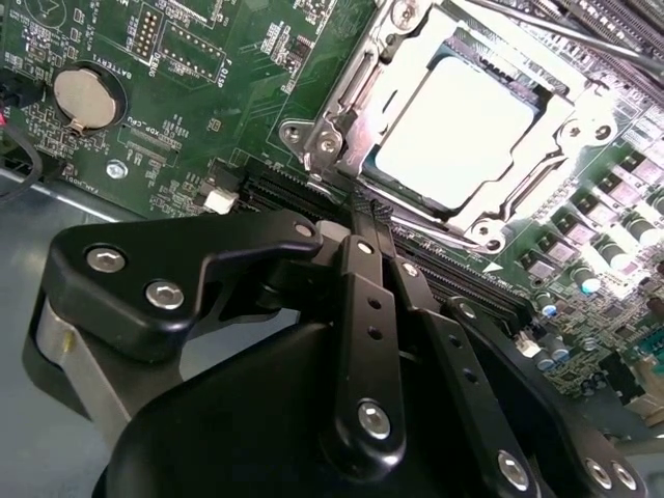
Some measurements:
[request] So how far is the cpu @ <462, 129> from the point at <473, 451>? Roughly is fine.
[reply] Around 0.10 m.
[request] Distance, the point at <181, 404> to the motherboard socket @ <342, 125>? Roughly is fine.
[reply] approx 0.11 m
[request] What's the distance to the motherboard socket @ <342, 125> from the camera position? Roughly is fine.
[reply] Roughly 0.14 m from the viewpoint.
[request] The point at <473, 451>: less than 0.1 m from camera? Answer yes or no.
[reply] yes
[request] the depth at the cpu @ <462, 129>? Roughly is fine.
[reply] About 0.14 m from the camera.
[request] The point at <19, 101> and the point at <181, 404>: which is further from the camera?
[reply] The point at <19, 101> is the farther one.
